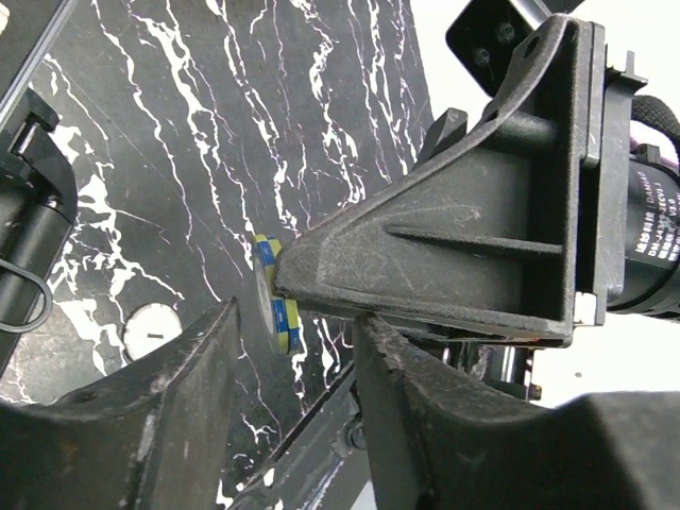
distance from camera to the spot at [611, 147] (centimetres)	15
